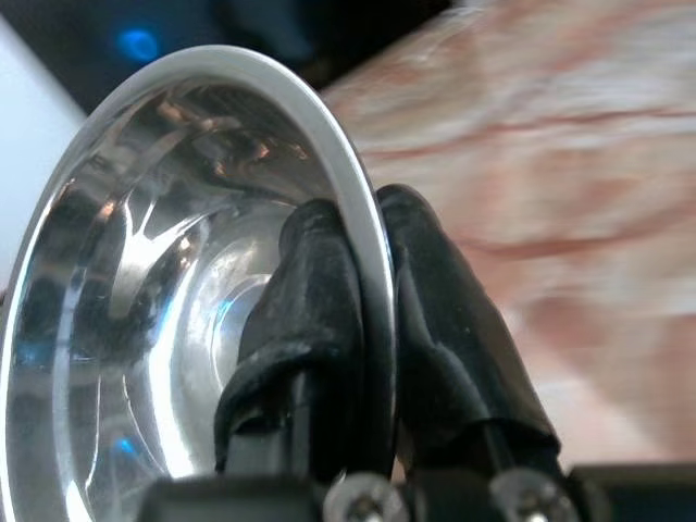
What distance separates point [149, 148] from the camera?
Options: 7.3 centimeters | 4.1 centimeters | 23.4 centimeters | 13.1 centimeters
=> 13.1 centimeters
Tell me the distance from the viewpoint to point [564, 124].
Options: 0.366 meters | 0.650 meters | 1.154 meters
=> 0.366 meters
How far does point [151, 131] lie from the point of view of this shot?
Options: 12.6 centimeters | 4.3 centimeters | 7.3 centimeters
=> 12.6 centimeters
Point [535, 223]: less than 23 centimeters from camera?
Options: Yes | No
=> No
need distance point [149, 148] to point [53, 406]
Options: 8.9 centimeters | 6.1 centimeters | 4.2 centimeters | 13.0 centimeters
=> 8.9 centimeters
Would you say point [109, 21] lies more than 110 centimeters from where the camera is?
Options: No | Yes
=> No
